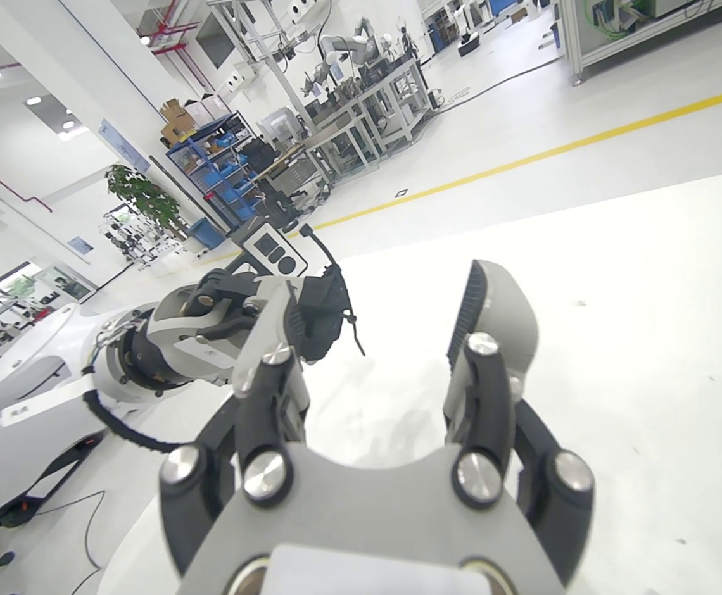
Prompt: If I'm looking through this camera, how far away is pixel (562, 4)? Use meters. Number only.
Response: 1.9

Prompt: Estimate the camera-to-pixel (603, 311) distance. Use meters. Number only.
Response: 0.3

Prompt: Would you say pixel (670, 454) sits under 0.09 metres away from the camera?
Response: no

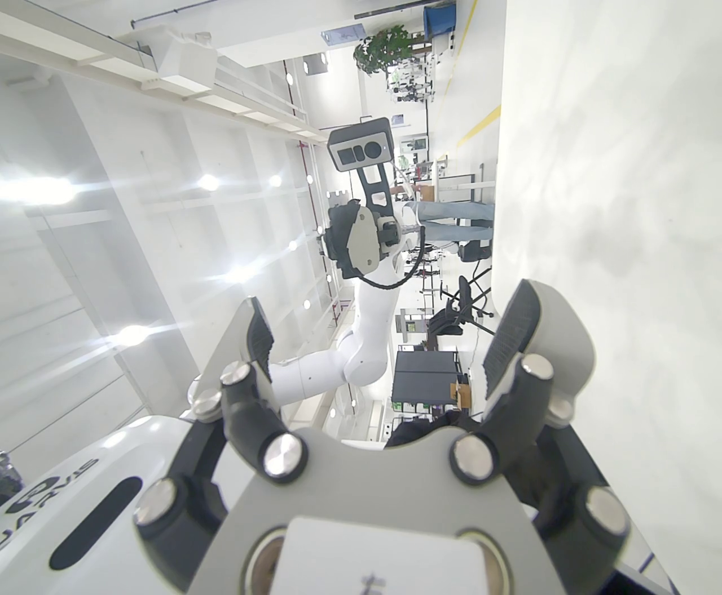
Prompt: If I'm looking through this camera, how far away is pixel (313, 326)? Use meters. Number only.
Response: 6.8

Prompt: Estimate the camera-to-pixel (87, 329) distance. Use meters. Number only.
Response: 3.3

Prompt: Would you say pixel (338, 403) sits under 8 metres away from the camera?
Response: yes

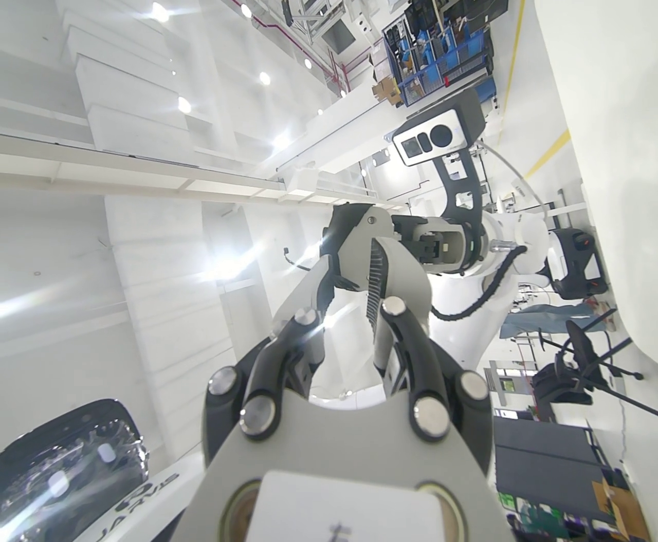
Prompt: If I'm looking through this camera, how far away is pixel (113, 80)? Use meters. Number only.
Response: 3.0

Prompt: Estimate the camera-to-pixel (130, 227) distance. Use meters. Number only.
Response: 3.6

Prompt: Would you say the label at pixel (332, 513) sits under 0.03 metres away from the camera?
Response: no

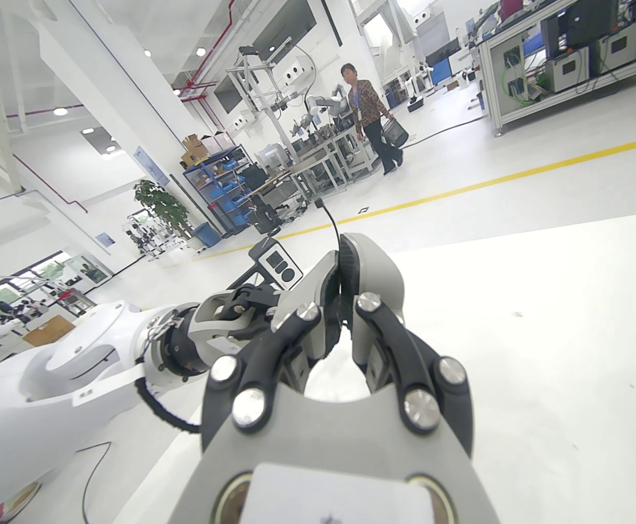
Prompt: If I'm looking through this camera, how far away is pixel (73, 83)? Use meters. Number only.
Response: 3.7

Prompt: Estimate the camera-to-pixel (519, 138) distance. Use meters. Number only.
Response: 2.0

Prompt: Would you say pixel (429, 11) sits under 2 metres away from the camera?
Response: no

